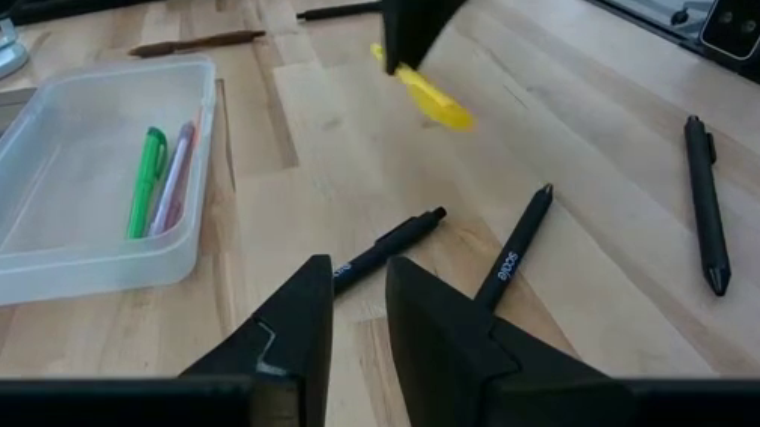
Always grabbing the rightmost remaining item in view, which of the lilac pen at (167, 185) or the black pen at (699, 142) gets picked second?
A: the lilac pen B: the black pen
=> A: the lilac pen
Suppose a grasp at the current spot misses the black pen at (699, 142). Seen from the camera, which side of the black pen at (699, 142) did the empty grasp land on, left or right?
A: left B: right
=> A: left
Scanning sideways across the image, starting from which edge, right or left, would the lilac pen at (167, 185) turn up sooner?
A: left B: right
=> A: left
Would a gripper entering from the right border of the photo reach the green pen at (154, 146) sooner than one entering from the left border?
A: yes B: no
=> B: no
To tow the green pen at (154, 146) toward the nearer side edge of the picture, do you pull it left?
A: no B: yes
=> B: yes
